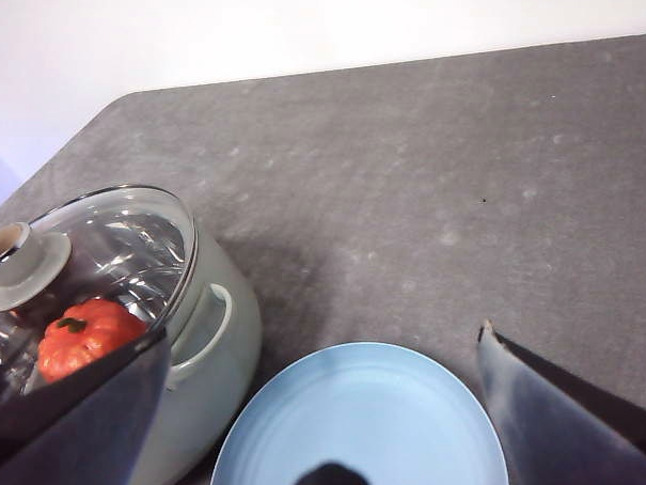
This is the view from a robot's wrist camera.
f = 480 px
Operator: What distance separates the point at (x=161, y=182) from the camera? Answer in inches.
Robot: Close to 27.3 inches.
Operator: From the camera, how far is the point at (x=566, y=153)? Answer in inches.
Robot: The point at (x=566, y=153) sits about 18.6 inches away.
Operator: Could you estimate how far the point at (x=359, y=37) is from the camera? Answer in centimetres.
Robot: It's about 70.7 centimetres away.
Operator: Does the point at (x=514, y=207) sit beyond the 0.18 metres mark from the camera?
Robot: Yep.
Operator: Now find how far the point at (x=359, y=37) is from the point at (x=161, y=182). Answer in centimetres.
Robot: Somewhere around 35.5 centimetres.
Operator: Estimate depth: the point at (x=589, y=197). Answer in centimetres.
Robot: That's 42.8 centimetres.
